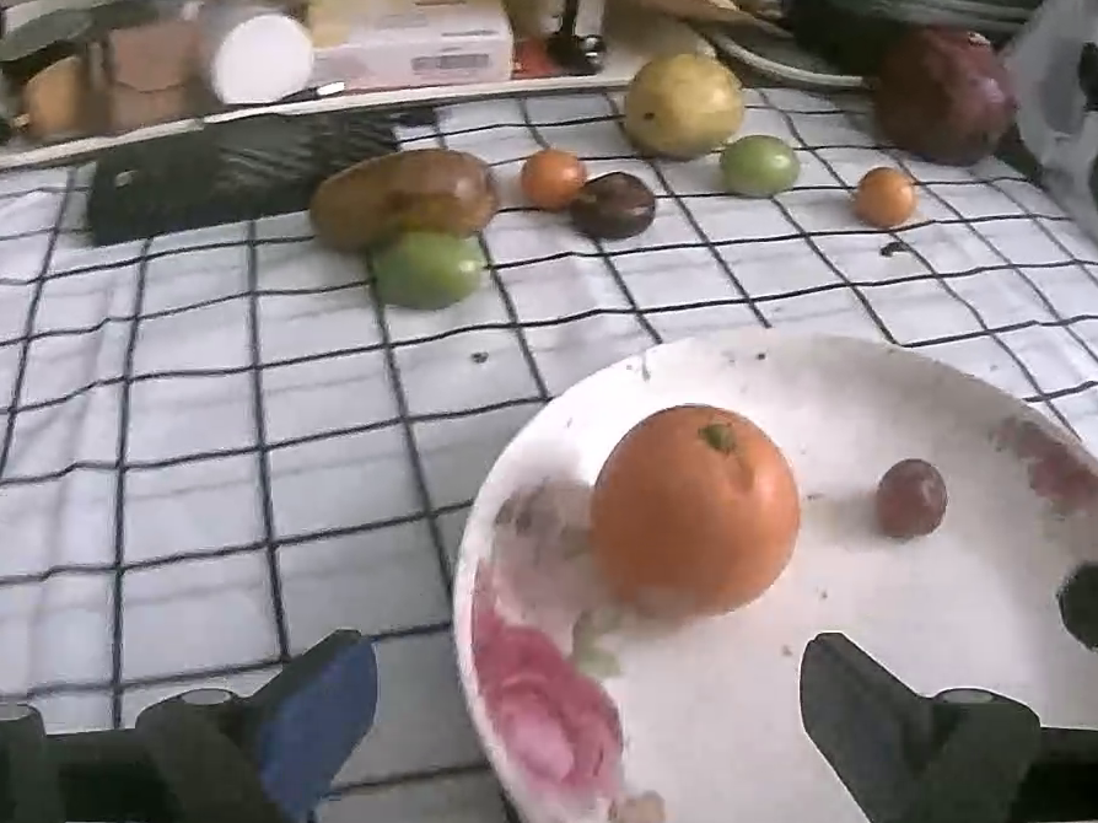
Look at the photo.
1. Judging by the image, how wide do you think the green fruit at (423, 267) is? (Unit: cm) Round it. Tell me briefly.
About 3 centimetres across.
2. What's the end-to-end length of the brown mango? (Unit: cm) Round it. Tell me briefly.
About 7 centimetres.
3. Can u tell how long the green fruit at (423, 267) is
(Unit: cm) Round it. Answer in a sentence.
It's about 4 centimetres long.
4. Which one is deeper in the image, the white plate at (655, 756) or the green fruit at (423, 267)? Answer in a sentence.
I'd go with the green fruit.
